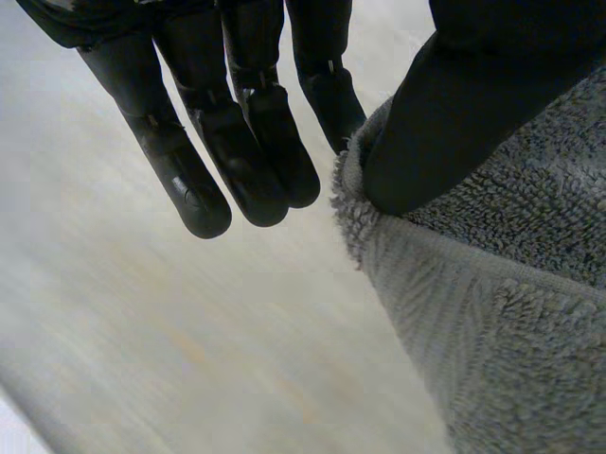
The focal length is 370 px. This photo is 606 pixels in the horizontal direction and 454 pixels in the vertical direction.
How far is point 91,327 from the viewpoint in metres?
0.560

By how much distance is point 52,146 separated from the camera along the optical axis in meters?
0.667

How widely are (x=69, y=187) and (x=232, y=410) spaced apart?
464 mm

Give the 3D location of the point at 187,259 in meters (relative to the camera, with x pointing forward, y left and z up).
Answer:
(0.576, 0.180, -0.046)

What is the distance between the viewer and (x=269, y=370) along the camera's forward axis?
0.511 metres

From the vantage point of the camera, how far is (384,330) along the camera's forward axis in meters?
0.508

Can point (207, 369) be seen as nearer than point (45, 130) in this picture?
Yes

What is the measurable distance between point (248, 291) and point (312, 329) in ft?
0.360

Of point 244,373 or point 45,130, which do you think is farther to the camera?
point 45,130

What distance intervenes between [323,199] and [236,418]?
1.103 ft

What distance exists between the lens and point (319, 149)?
1.991ft

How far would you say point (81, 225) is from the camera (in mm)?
615

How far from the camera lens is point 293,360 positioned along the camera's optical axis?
51.1 centimetres

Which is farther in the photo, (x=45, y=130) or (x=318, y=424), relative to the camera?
(x=45, y=130)

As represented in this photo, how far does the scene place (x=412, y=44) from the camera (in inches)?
25.70

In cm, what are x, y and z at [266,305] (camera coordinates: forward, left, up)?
(54.0, 5.4, -10.9)

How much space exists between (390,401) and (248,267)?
0.270 m

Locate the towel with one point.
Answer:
(492, 313)
